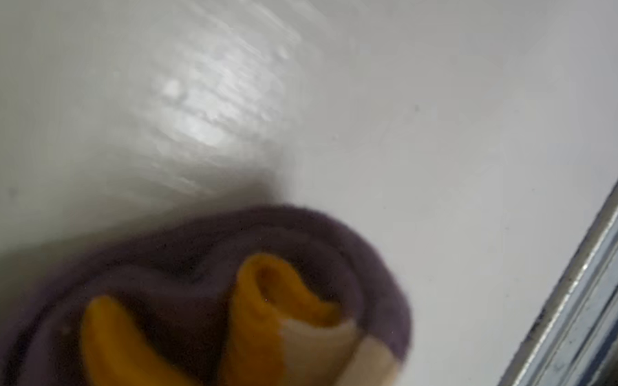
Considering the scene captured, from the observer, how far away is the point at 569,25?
0.399 ft

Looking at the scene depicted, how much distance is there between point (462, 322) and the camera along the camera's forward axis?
144mm

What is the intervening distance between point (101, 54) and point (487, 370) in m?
0.160

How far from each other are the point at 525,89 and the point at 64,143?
0.106 m

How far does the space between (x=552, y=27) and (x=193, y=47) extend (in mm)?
92

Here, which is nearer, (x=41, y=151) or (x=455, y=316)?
(x=41, y=151)

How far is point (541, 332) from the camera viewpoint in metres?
0.178

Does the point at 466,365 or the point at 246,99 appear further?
the point at 466,365

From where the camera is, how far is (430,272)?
125mm

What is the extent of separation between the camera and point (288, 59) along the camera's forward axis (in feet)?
0.262

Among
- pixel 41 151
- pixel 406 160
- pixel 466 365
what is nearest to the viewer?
pixel 41 151

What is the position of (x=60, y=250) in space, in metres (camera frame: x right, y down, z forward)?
(-0.038, 0.008, 0.068)

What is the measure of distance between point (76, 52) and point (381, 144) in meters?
0.060

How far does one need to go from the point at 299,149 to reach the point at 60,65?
0.138ft

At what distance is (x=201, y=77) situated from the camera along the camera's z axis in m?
0.072

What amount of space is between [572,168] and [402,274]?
0.071 metres

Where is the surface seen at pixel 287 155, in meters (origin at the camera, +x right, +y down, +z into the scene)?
(-0.004, -0.006, 0.086)

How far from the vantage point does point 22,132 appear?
0.060m

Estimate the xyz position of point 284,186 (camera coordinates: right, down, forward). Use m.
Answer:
(-0.005, -0.001, 0.088)

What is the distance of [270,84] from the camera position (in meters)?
0.080

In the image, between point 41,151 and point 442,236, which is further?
point 442,236

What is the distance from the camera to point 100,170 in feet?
0.223

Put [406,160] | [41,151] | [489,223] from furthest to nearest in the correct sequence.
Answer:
[489,223] → [406,160] → [41,151]
